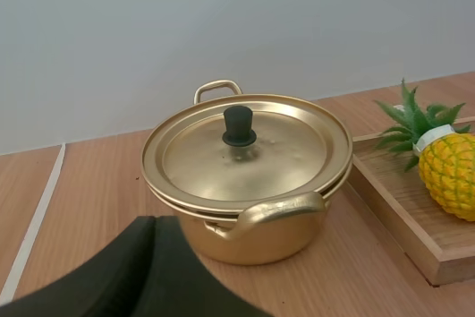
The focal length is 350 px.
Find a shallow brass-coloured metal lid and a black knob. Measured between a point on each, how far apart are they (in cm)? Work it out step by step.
Shallow brass-coloured metal lid: pixel (301, 150), depth ≈ 26.9 cm
Black knob: pixel (239, 135), depth ≈ 27.8 cm
Difference across the image ≈ 4.8 cm
Depth difference = 27.8 − 26.9 = 0.9 cm
Distance = √(difference across the image² + depth difference²) = √(4.8² + 0.9²) = 4.9 cm
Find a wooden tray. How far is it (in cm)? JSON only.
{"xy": [437, 240], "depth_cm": 25.7}
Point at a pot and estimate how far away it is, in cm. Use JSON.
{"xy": [249, 168], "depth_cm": 25.6}
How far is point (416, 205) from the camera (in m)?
0.290
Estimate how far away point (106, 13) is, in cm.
41.8
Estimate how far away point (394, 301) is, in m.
0.232
